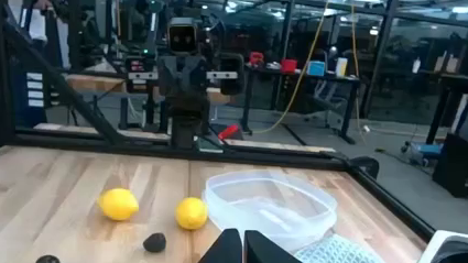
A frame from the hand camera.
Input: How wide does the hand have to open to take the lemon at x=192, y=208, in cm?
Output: 4.2 centimeters
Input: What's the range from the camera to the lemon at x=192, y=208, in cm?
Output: 47.0 centimeters
